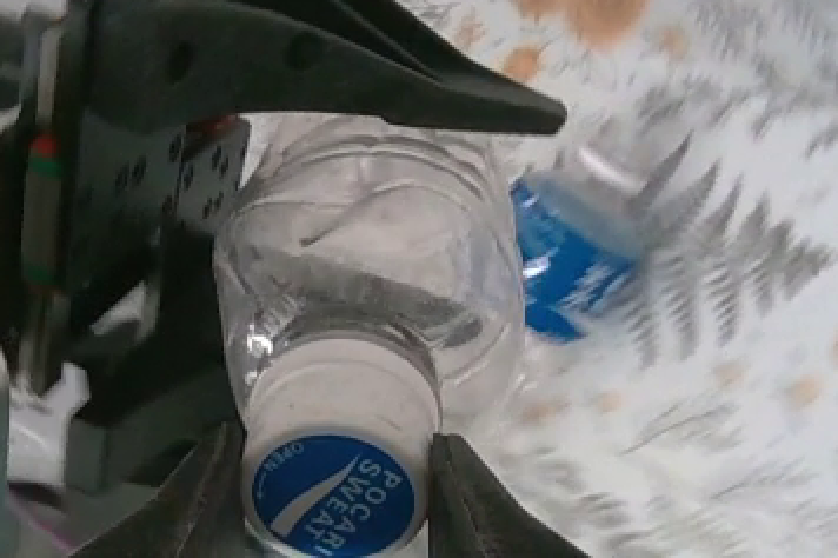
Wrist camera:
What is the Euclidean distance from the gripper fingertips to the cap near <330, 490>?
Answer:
Distance is 1.4in.
